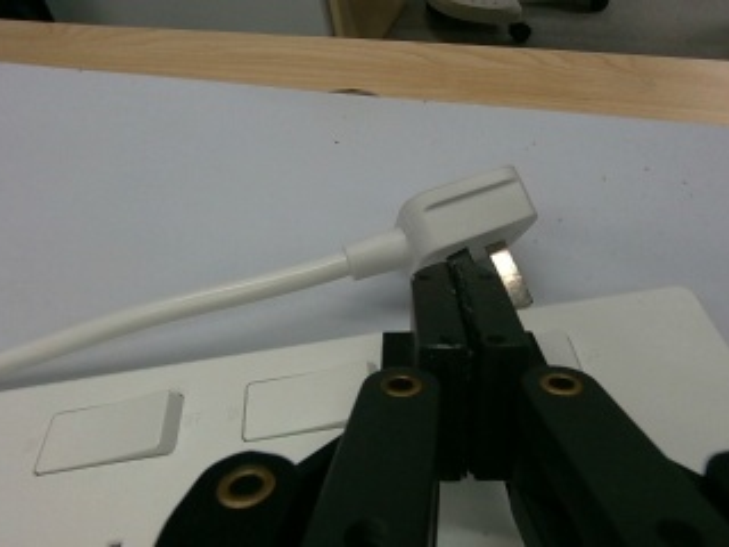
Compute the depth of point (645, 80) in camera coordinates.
About 24.9 cm.
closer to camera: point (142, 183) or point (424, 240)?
Point (424, 240), by the look of it.
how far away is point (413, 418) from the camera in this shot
Estimated at 6.3 cm.
